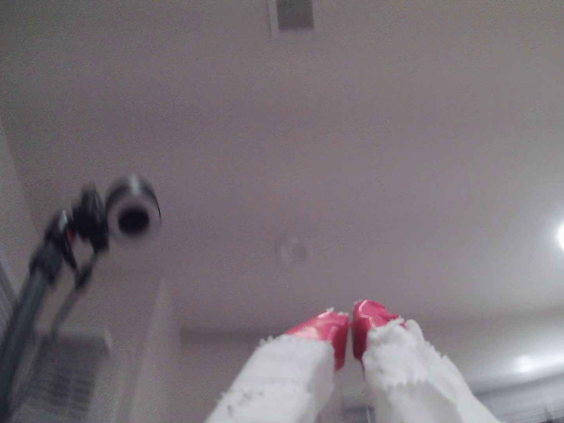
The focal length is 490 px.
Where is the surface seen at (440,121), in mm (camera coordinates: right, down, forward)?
(388, -225, 1128)

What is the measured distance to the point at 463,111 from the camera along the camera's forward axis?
1.11 meters

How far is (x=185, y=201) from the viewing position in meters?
1.28

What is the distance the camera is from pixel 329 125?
1148 mm

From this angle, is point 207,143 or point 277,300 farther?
point 277,300

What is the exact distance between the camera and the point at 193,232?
133.0cm

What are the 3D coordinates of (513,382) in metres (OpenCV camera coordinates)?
(0.756, 0.567, 1.348)

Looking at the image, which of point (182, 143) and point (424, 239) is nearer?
point (182, 143)

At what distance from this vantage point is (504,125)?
111.9 cm

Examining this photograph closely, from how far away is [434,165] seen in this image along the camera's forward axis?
47.13 inches

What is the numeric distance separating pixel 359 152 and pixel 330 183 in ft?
0.37

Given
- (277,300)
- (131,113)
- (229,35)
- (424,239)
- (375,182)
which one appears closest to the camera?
(229,35)

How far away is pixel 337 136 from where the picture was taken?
1.16 m

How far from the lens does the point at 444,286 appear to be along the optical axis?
141.9 cm

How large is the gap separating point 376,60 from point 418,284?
0.71 meters

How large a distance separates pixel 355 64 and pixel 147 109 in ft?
1.67

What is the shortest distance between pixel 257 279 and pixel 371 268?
1.094 feet

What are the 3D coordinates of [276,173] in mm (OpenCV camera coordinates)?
(-14, -95, 1222)

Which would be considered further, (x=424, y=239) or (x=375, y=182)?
(x=424, y=239)

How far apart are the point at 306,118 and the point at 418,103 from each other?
0.27 metres

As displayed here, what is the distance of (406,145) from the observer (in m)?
1.17

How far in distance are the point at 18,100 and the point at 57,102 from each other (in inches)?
5.52

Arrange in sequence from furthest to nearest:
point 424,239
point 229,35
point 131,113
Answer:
point 424,239
point 131,113
point 229,35
